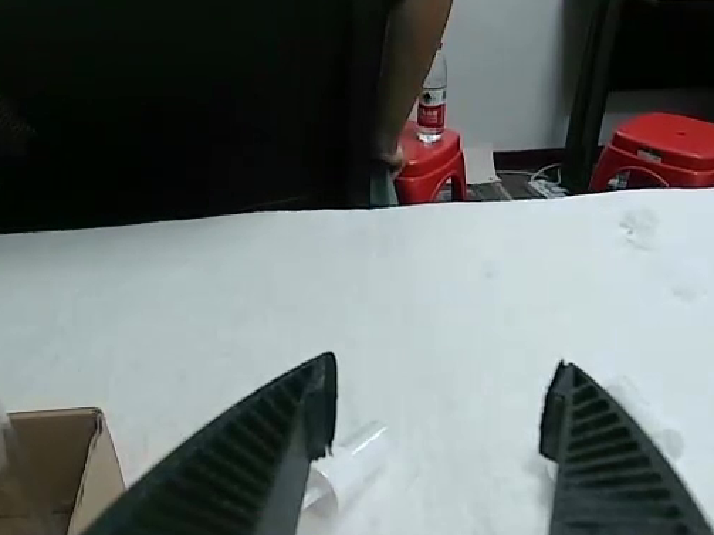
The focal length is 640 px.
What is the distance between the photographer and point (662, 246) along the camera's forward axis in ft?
1.622

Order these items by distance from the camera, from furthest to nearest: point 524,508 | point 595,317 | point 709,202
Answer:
point 709,202 > point 595,317 > point 524,508

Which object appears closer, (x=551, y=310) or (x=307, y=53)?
(x=551, y=310)

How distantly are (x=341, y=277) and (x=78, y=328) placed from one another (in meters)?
0.174

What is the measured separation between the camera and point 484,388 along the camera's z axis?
36.3cm

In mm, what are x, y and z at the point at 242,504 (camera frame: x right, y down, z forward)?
(-17, 35, 94)

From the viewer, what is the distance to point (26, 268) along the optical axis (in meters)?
0.477

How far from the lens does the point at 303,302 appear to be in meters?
0.434

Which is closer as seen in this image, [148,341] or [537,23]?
[148,341]

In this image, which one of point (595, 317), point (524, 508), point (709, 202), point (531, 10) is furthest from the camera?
point (531, 10)

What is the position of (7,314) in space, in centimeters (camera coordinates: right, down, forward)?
(-22.8, 3.1, 42.8)

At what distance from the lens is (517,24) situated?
2.013 metres

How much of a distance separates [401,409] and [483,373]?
57mm

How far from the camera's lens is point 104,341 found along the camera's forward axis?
0.405 m

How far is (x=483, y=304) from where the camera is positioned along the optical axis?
1.410 feet

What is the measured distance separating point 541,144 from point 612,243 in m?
1.824

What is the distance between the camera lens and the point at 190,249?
501 millimetres

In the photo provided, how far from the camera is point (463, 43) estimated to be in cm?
203.0

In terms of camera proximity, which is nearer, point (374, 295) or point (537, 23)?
point (374, 295)

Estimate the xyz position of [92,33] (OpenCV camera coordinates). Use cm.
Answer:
(-22.5, -20.0, 56.1)

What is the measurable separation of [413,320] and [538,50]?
1877 mm

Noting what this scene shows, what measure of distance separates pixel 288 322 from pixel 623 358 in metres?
0.209

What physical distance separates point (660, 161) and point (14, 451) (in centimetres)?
164.3
